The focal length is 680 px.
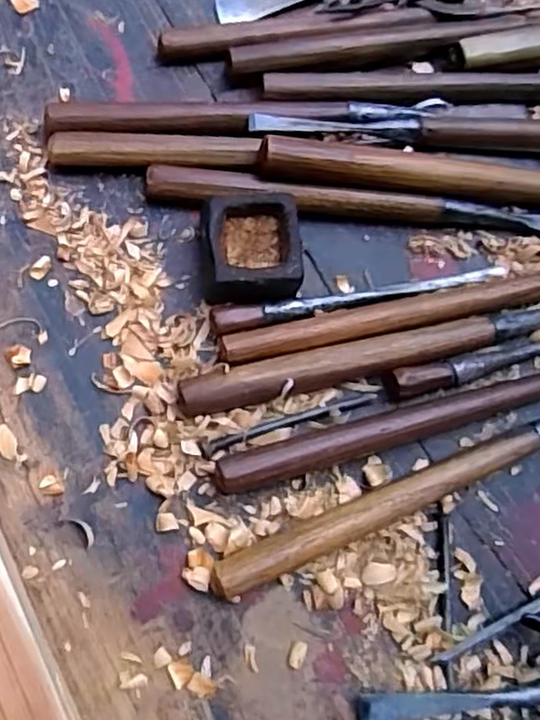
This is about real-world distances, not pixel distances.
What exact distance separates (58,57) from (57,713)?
32.5 cm

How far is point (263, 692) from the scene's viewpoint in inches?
11.54

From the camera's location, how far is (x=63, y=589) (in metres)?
0.289

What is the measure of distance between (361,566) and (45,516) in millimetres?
144

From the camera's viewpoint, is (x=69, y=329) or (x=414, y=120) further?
(x=414, y=120)

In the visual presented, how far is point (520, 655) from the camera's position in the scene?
31.6cm

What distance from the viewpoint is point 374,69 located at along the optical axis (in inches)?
14.54

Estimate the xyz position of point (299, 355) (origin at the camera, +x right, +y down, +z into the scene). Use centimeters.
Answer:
(1.2, -0.2, 32.0)

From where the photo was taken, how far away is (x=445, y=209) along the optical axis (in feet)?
1.162

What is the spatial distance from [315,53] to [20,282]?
19.8cm

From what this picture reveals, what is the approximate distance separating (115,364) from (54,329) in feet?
0.116

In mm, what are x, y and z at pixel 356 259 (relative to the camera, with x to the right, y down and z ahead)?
(43, -52, 359)

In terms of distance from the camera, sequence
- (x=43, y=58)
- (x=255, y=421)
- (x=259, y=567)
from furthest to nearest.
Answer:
(x=43, y=58), (x=255, y=421), (x=259, y=567)

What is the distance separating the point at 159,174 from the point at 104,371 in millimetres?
103

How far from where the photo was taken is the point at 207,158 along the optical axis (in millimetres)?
341

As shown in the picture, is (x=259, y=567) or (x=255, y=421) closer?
(x=259, y=567)

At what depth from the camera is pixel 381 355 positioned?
1.061ft

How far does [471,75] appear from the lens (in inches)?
14.72

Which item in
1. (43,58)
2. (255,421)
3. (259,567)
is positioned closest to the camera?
(259,567)

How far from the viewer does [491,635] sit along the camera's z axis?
0.311 meters

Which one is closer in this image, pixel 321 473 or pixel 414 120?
pixel 321 473

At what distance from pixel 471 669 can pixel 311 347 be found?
0.157m

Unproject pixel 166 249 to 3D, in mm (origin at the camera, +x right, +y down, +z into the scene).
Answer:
(-54, -56, 339)
